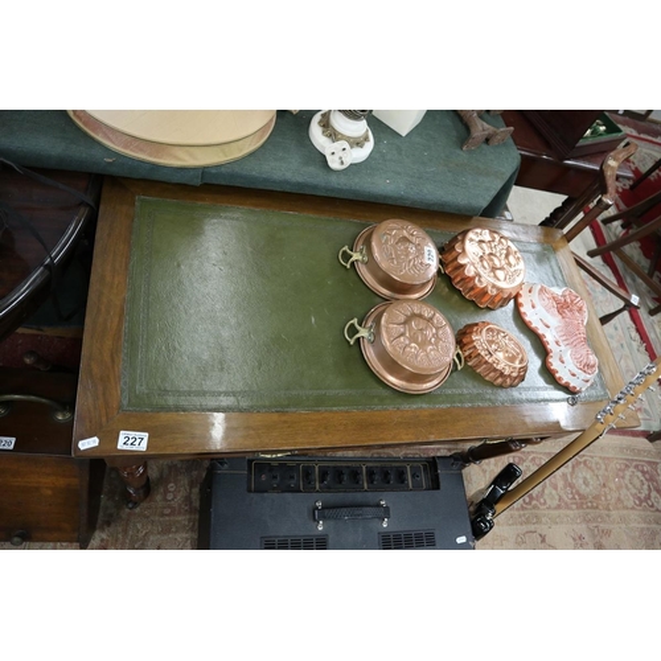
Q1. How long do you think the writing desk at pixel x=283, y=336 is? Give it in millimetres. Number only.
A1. 1070

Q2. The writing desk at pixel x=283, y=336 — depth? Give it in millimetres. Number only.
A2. 1281

